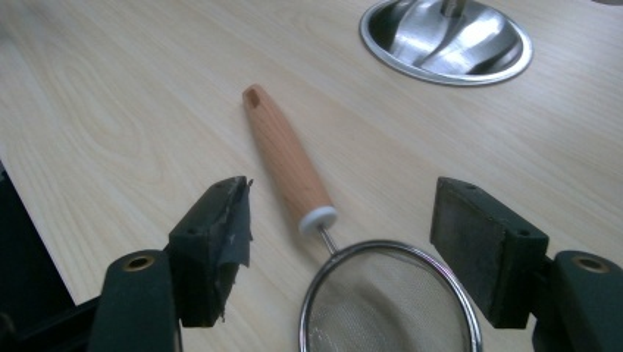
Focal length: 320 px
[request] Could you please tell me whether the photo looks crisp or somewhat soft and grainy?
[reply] Somewhat soft and grainy
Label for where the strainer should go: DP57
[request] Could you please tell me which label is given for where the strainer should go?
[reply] DP57
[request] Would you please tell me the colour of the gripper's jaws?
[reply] Black or dark grey
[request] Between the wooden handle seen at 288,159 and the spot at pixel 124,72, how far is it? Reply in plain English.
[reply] approx 17.0 centimeters
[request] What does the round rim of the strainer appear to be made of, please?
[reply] Shiny metal
